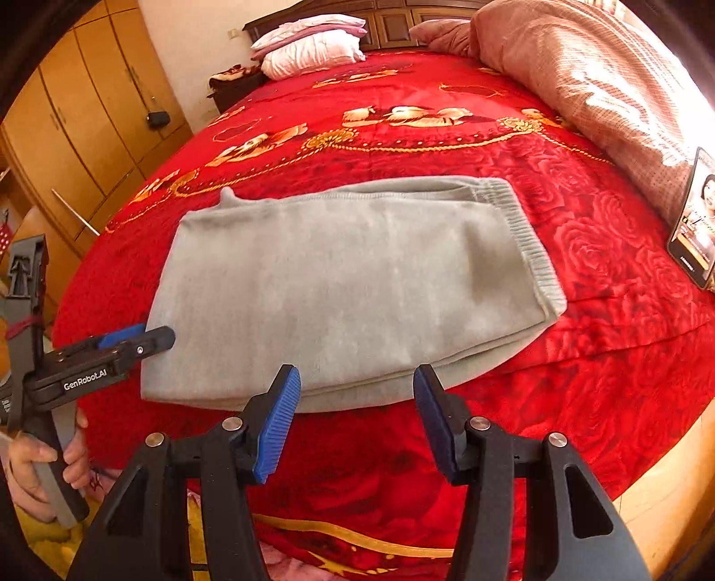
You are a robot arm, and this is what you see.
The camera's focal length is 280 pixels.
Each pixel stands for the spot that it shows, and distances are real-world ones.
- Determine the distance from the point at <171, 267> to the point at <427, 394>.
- 10.4 inches
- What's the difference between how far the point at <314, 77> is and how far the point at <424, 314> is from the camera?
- 29.9 inches
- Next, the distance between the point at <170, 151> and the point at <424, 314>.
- 103.2 inches
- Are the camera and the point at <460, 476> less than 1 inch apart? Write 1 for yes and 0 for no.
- 0
